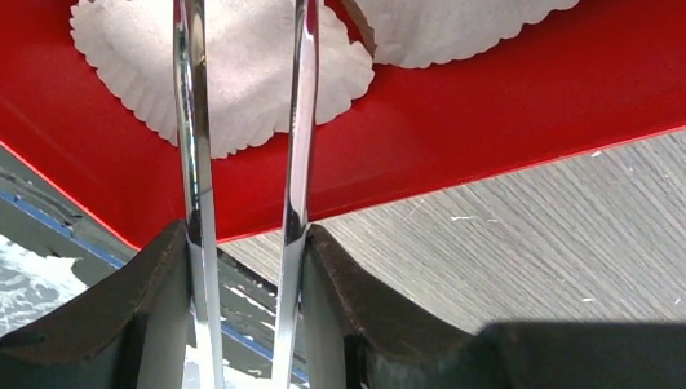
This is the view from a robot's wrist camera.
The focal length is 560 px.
Pixel [507, 129] is how far from the camera?
Answer:
Approx. 5.2in.
depth from camera for pixel [456, 315]
Answer:
Approx. 11.9in.
How far back from the lens is pixel [0, 224]?
Answer:
Approx. 11.6in.
Does pixel [321, 141] fall at a range of less than 3in from the camera?
Answer:
No.
Could you check which is nearer to the camera, pixel [487, 284] or pixel [233, 70]?
Answer:
Pixel [233, 70].
